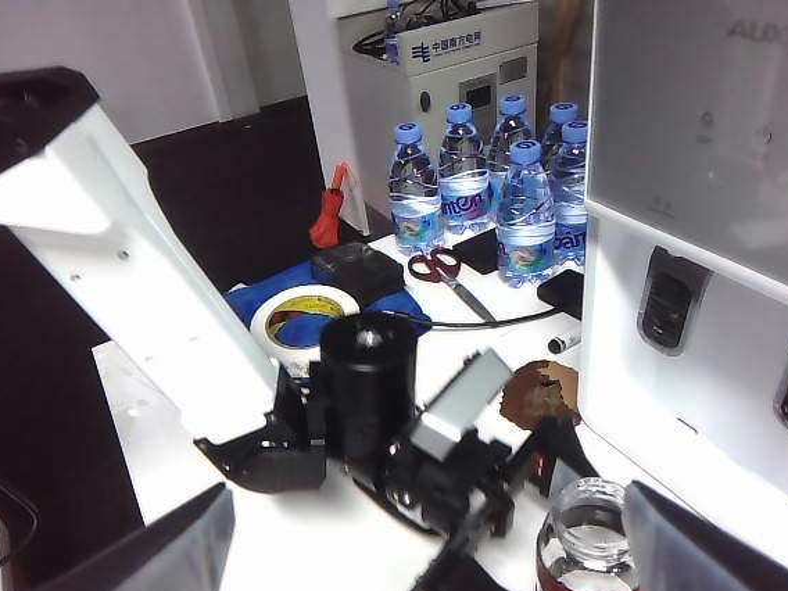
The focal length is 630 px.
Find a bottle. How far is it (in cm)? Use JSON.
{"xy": [415, 200], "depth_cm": 79.1}
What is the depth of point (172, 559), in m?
0.087
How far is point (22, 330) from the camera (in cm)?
229.6
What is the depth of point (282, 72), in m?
3.900
